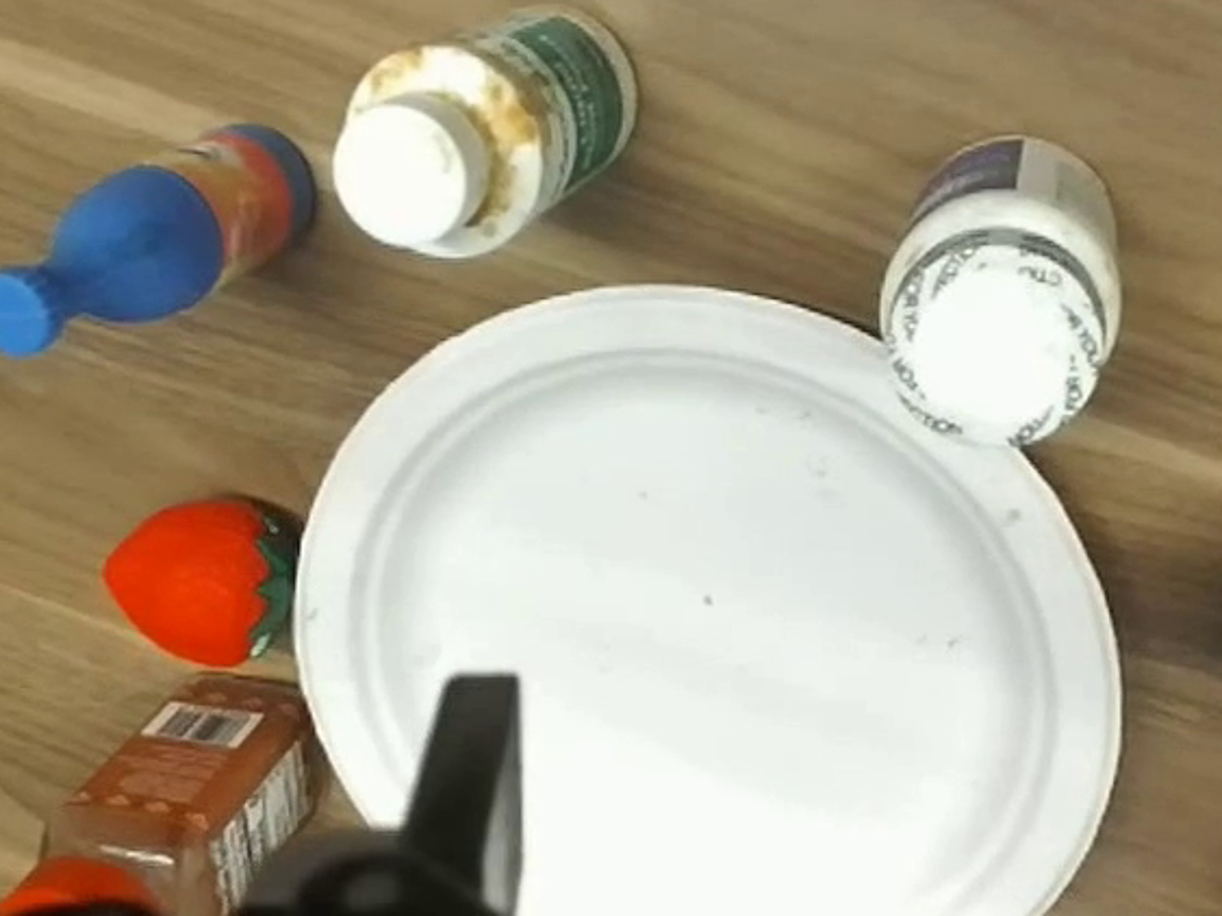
Grasp planning: width of the orange plushie? I need it in cm. Digits only. 5.1
At what distance from the camera does the white bottle appear? I need it in cm. Digits only. 28.6
How far does the camera sit from the white plate? I need it in cm. Digits only. 43.0
